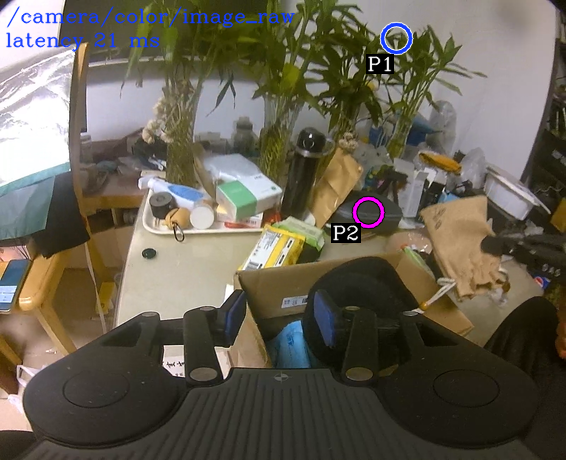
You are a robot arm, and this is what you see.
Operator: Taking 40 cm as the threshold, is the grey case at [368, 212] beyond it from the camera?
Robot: yep
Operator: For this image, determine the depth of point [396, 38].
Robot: 54.6 cm
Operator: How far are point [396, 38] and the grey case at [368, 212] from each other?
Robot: 54.0 cm
